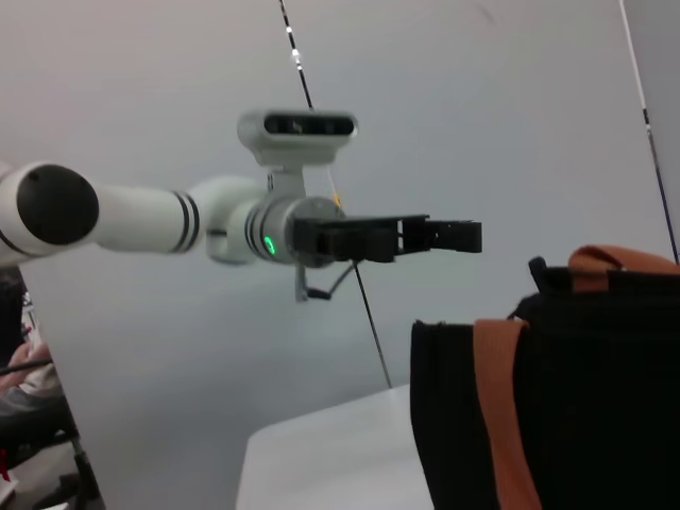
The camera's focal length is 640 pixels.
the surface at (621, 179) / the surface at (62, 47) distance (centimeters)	70.6
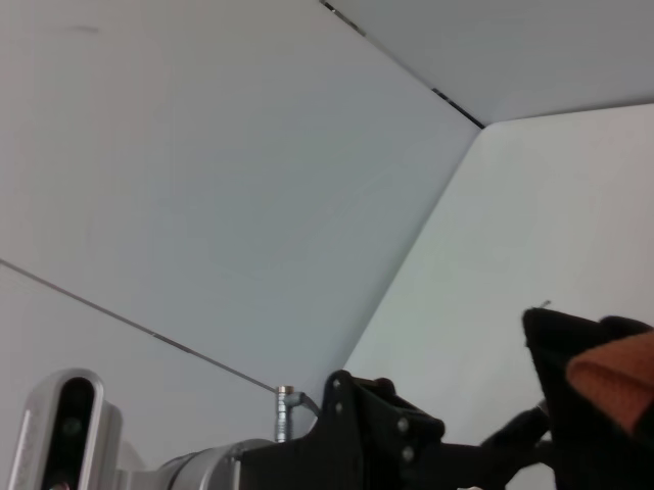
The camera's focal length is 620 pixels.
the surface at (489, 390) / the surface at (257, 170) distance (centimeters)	34.3
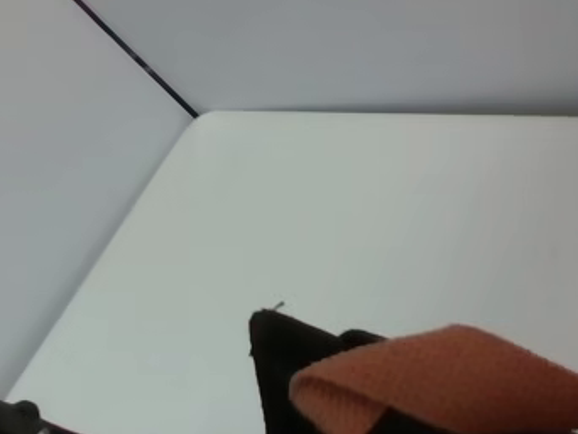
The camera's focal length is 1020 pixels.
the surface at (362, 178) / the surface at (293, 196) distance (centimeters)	5.8
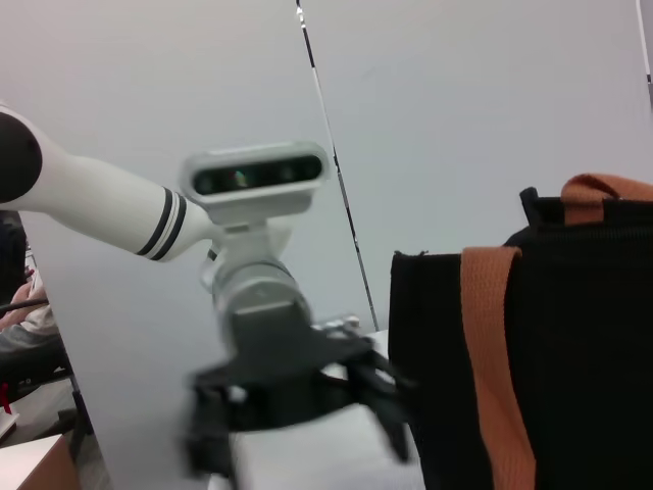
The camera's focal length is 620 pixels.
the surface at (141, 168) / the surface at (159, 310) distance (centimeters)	18.2
